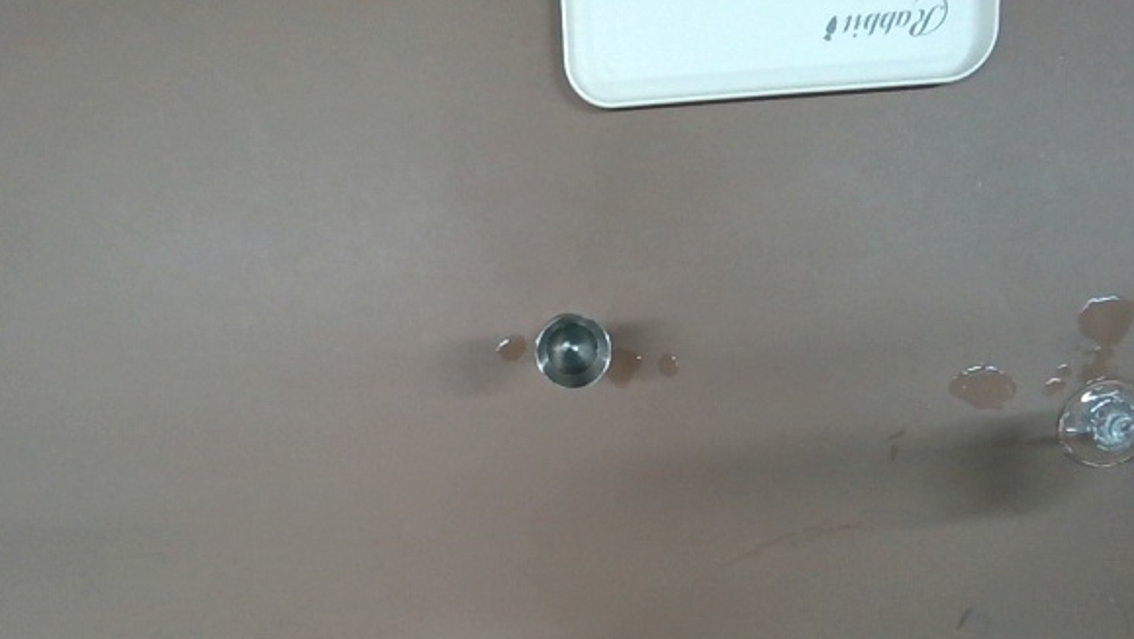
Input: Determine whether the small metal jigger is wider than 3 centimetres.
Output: Yes
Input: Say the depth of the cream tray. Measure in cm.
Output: Around 55.3 centimetres
